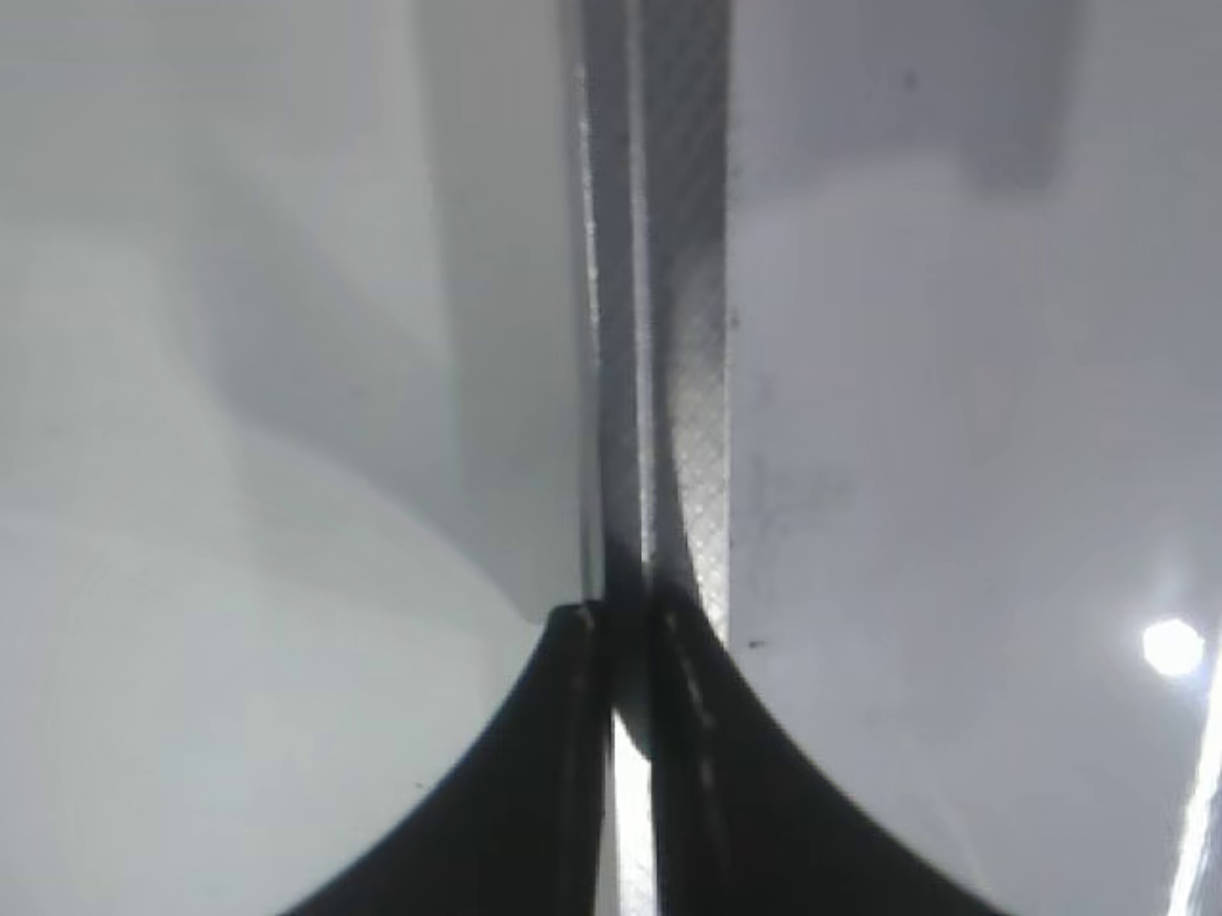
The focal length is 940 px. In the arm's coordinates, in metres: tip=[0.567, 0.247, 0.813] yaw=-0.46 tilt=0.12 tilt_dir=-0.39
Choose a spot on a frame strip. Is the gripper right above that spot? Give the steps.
Frame strip: pixel (678, 344)
Going straight down, the gripper lands at: (617, 632)
Offset right in the picture ≈ 0.007 m
Offset up in the picture ≈ 0.045 m
Picture right, in the arm's axes = (cos(yaw), sin(yaw)) = (cos(-0.46), sin(-0.46)) = (0.896, -0.444)
Picture up, in the arm's axes = (-sin(yaw), cos(yaw)) = (0.444, 0.896)
Move = offset right · picture right + offset up · picture up = 0.007 · (0.896, -0.444) + 0.045 · (0.444, 0.896) = (0.026, 0.037) m
New position = tip + move = (0.567, 0.247) + (0.026, 0.037) = (0.593, 0.284) m
Distance to move = √(0.026² + 0.037²) = 0.045 m
Lined up (within 0.02 m)? 0.045 ≥ 0.02, so no
